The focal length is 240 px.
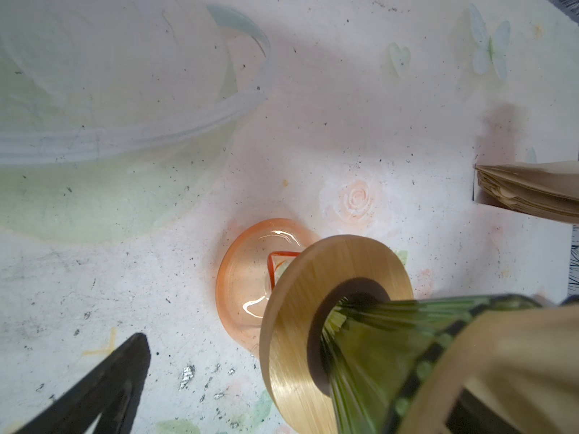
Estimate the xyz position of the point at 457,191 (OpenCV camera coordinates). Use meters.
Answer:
(0.223, -0.032, 0.348)

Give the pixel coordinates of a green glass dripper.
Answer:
[381, 338]

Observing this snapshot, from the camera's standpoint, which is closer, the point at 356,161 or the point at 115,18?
the point at 115,18

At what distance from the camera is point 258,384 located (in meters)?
0.224

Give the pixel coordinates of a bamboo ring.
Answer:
(291, 319)

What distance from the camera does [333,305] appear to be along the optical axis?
12.6 cm

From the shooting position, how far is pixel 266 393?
228 mm

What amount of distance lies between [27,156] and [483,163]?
499 millimetres

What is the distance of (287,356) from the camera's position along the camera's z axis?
0.114 metres

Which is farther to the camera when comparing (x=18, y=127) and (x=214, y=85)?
(x=214, y=85)

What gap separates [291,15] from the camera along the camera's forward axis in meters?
0.214

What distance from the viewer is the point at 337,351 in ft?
0.389

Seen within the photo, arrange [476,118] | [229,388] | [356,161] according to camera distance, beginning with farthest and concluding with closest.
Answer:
[476,118]
[356,161]
[229,388]

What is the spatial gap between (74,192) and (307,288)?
0.524 ft

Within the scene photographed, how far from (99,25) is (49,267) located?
0.501 feet

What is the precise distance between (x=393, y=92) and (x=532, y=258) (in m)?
0.405

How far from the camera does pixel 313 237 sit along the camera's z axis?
0.241 metres

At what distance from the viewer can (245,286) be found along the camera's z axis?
208 millimetres

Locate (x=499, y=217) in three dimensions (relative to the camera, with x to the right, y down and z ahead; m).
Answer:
(0.320, 0.000, 0.404)
